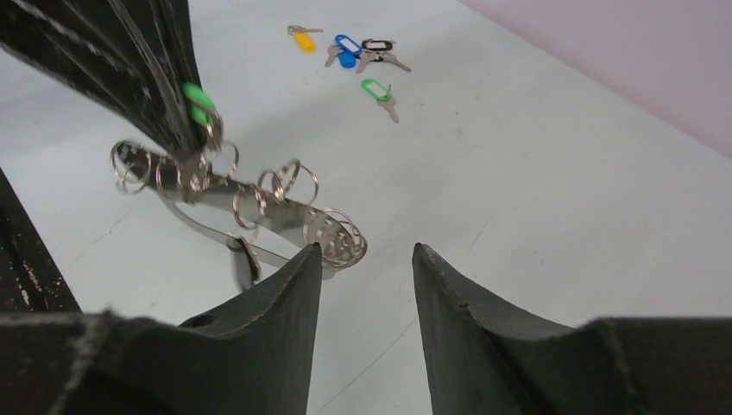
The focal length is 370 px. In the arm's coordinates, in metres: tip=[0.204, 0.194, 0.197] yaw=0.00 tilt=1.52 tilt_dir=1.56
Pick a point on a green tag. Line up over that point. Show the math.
Green tag: at (194, 92)
Where the gripper would land: (347, 367)
Error right in the picture ≈ -0.073 m
Error up in the picture ≈ 0.052 m
Picture right, in the arm's axes = (cos(yaw), sin(yaw)) = (cos(0.00), sin(0.00)) = (1.000, 0.000)
Picture up, in the arm's axes = (-sin(yaw), cos(yaw)) = (0.000, 1.000)
Move = error right · picture right + error up · picture up = -0.073 · (1.000, 0.000) + 0.052 · (0.000, 1.000) = (-0.073, 0.052) m
New position = tip + move = (0.204, 0.194) + (-0.073, 0.052) = (0.131, 0.246) m
Distance to move = √((-0.073)² + 0.052²) = 0.090 m
Already lined up (within 0.02 m)? 0.090 ≥ 0.02, so no
